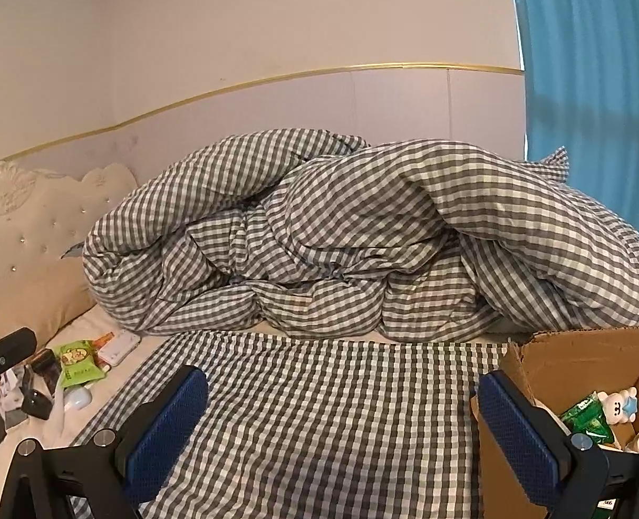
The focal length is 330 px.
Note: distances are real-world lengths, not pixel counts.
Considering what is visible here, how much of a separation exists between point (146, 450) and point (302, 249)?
1.654ft

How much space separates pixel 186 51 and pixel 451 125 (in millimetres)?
1293

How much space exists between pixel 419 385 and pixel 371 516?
228mm

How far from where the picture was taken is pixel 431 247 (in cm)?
52.0

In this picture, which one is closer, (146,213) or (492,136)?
(146,213)

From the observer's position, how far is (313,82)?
4.075 feet

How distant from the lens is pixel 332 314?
0.592m

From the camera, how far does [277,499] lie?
319 mm

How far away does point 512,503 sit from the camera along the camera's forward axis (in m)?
0.184

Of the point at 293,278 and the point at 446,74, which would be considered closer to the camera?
the point at 293,278

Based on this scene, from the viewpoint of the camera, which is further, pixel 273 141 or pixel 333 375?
pixel 273 141

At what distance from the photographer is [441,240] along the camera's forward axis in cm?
52.9

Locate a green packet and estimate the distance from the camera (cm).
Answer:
(586, 417), 28.5 cm

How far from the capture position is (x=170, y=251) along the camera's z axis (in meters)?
0.645

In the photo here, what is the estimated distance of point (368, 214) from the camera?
0.508 metres

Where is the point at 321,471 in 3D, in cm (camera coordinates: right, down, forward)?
(-0.2, 26.9, 35.2)

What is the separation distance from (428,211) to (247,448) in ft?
1.452

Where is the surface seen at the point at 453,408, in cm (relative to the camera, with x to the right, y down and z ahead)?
(19.3, 21.6, 41.0)

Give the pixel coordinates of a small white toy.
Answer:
[620,404]
